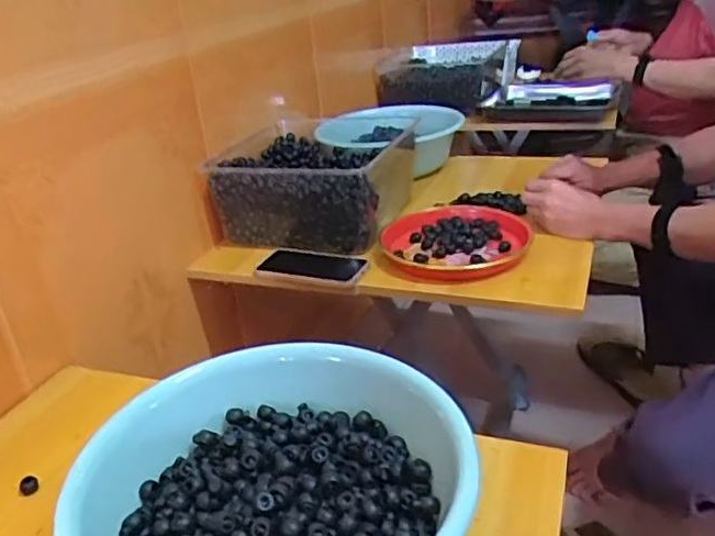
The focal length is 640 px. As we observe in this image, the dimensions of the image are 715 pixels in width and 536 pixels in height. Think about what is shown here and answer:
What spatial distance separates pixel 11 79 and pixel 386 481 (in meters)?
0.56

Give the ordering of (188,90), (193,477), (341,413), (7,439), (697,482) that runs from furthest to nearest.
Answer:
(188,90), (697,482), (7,439), (341,413), (193,477)

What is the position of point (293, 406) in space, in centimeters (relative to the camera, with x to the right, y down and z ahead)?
(-6.1, 13.2, 60.7)

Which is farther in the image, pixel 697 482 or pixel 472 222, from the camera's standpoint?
pixel 472 222

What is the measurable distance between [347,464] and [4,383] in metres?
0.44

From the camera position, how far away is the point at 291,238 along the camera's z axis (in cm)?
99.9

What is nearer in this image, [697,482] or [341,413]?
[341,413]

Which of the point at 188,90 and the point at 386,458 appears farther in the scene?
the point at 188,90

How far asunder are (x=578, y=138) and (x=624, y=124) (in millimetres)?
105

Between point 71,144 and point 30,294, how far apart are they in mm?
188

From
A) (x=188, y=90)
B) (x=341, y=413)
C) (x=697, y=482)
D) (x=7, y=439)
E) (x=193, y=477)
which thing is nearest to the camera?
(x=193, y=477)

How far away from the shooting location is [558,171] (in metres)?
1.01

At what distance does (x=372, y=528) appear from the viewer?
1.513ft

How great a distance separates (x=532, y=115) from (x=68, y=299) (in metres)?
1.08

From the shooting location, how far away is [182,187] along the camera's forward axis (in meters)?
0.97

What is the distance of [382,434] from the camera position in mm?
562

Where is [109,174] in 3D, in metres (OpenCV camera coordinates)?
(-0.327, -0.124, 0.825)

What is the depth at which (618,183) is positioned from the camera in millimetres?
1081

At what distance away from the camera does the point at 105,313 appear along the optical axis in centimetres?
85.4

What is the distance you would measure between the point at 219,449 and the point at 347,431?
4.47 inches

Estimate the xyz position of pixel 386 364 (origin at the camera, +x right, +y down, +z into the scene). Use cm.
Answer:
(2.5, 8.6, 57.6)

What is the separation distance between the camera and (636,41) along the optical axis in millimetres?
1635

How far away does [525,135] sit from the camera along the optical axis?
1.55 metres
